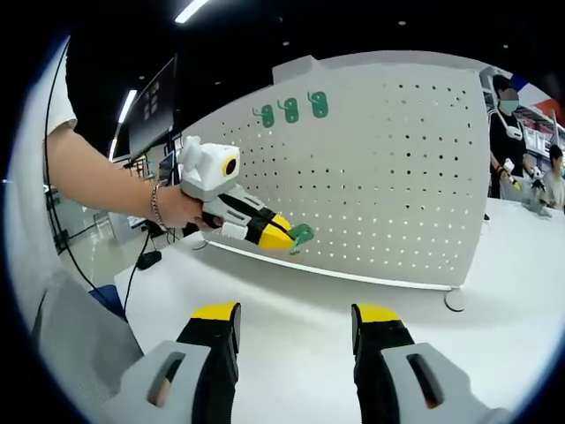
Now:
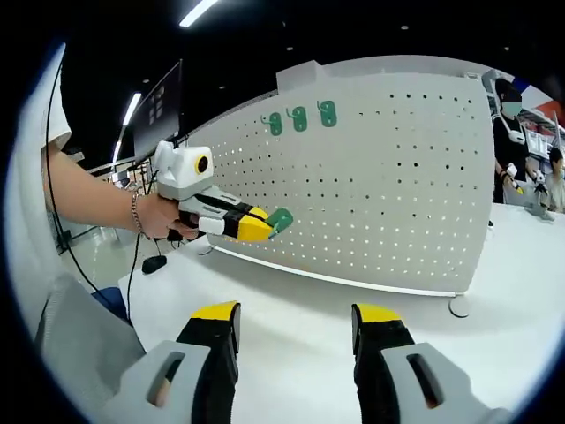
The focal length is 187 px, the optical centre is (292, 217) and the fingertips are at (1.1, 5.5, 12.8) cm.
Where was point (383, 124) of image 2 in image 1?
[375, 114]
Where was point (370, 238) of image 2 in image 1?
[363, 229]
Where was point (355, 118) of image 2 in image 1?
[346, 109]
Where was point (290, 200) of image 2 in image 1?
[282, 191]
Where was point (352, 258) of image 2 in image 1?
[345, 250]
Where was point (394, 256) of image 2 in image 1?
[387, 248]
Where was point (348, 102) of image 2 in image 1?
[339, 93]
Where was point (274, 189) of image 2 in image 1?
[266, 181]
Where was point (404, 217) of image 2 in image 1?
[398, 208]
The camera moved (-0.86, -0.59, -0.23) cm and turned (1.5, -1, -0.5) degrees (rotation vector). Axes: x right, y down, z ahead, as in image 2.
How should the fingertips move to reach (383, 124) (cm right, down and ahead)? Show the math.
In image 1: (375, 114)
Lens distortion: too large to triangulate
Estimated depth ≈ 22.5 cm
Right of the camera ≈ 13.3 cm
Down from the camera ≈ -13.6 cm
From the fingertips = (right, down, depth) - fingertips = (13.3, -13.6, 22.5) - (1.1, 5.5, 12.8) = (12.2, -19.1, 9.7) cm
Would closing now pinch that exact spot? no
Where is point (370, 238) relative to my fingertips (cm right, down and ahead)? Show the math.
In image 1: (363, 229)
Lens distortion: small
With the camera's turn undone = (363, 229) rotated by (-1.5, 1, 0.5) degrees = (367, 235)
Disparity in x = 367 - 370 = -3 px, too small to triangulate
Estimated depth ≈ 29.6 cm
Right of the camera ≈ 13.2 cm
Down from the camera ≈ 3.5 cm
From the fingertips = (right, down, depth) - fingertips = (13.2, 3.5, 29.6) - (1.1, 5.5, 12.8) = (12.1, -2.0, 16.8) cm
Would closing now pinch that exact spot? no
